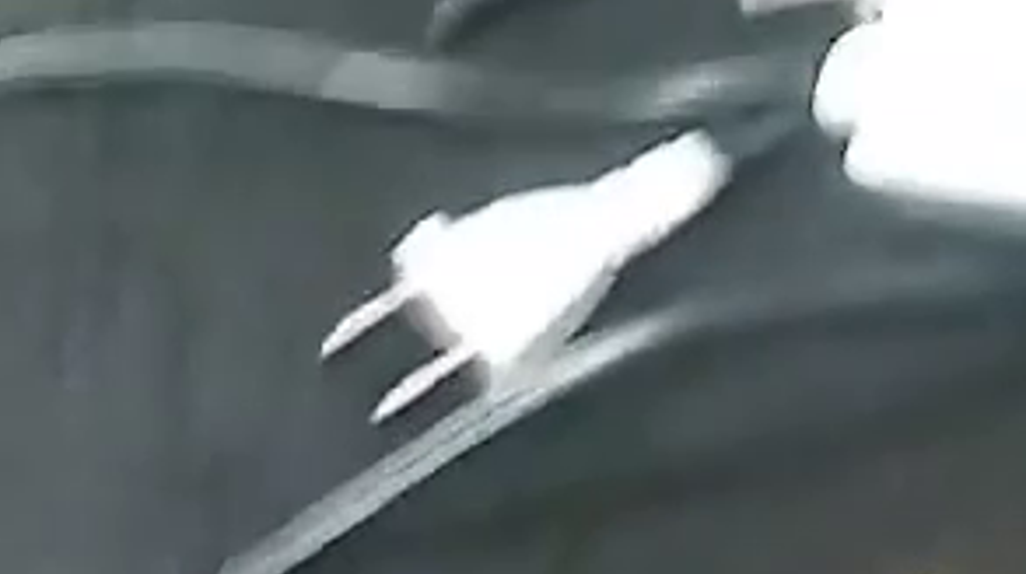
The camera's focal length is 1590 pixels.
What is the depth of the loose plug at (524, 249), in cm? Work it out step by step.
Physical span ≈ 2.0 cm
Edge pixels: (494, 201), (577, 331)
Span in the image = √((577 - 494)² + (331 - 201)²) = 154 px
Distance from the camera = focal length × physical span / span in the image = 1590 × 2.0 / 154 = 20.6 cm
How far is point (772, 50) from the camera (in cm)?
21.8
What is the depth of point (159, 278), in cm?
22.2
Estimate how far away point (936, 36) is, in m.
0.19
